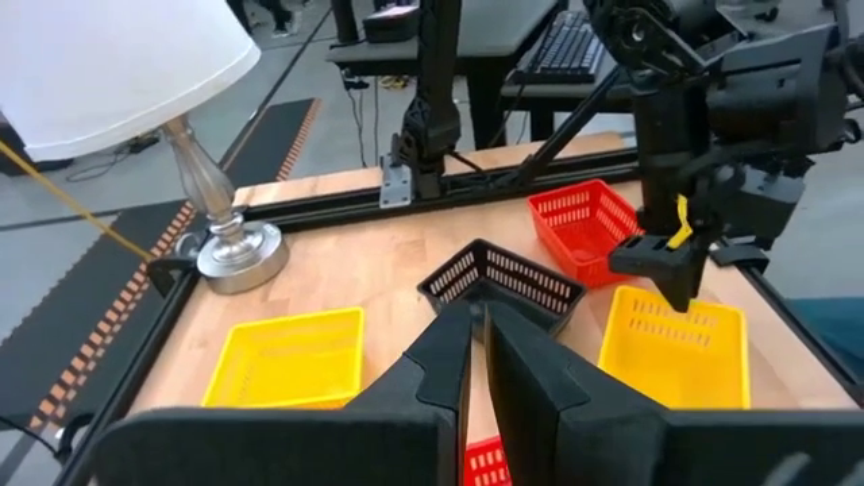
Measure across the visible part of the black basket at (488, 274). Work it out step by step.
True size ≈ 16.3 cm
Edges: (435, 271), (580, 299)
Size in the image = sqrt((580 - 435)^2 + (299 - 271)^2) = 148 px
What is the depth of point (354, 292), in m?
0.583
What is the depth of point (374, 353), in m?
0.498
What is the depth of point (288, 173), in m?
2.646
